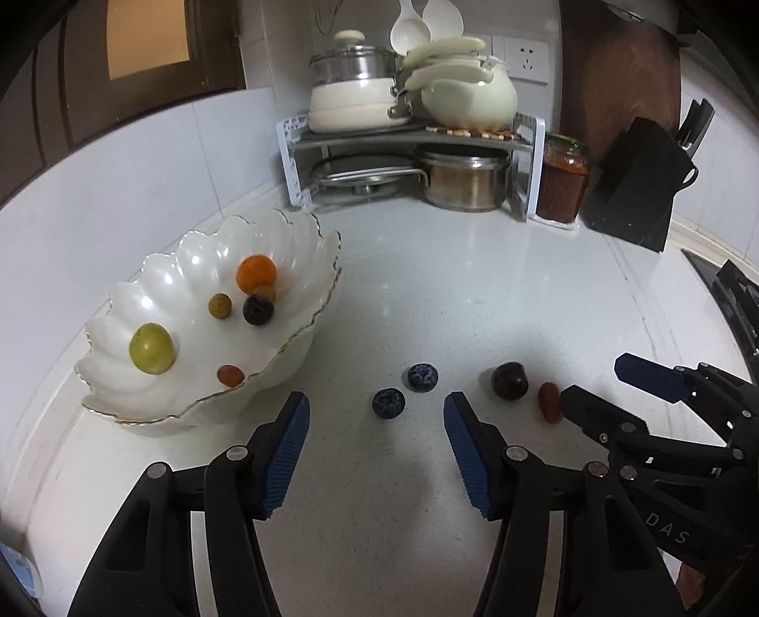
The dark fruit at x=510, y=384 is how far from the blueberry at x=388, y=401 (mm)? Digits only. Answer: 86
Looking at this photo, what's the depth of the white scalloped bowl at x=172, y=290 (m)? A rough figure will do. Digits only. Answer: 0.29
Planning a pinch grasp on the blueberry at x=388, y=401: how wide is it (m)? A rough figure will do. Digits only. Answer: 0.02
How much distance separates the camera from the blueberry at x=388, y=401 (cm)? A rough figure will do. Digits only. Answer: 19
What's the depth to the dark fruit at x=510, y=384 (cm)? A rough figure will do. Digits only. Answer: 18
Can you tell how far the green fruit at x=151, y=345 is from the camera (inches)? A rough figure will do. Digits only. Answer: 8
